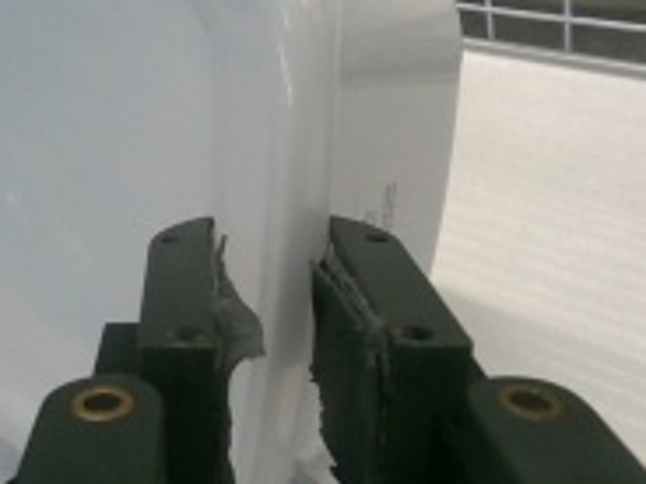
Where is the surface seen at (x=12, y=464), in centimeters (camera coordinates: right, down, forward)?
(-18.1, 13.0, 42.3)

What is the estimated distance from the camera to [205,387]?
0.073 m

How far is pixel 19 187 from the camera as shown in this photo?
0.502 feet

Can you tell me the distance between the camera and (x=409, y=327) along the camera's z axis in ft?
0.253

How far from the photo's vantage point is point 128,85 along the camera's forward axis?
11.9cm

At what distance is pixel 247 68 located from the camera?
0.097 metres

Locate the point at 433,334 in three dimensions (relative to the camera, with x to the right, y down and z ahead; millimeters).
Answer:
(10, 9, 76)

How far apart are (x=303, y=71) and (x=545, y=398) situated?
4.7 centimetres

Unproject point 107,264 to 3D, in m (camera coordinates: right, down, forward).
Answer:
(-0.041, 0.004, 0.142)

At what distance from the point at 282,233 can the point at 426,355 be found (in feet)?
0.105

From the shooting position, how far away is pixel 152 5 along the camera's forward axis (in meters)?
0.107

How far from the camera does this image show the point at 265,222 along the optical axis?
0.327 ft

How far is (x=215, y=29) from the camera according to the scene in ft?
0.324

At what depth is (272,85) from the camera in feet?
0.310
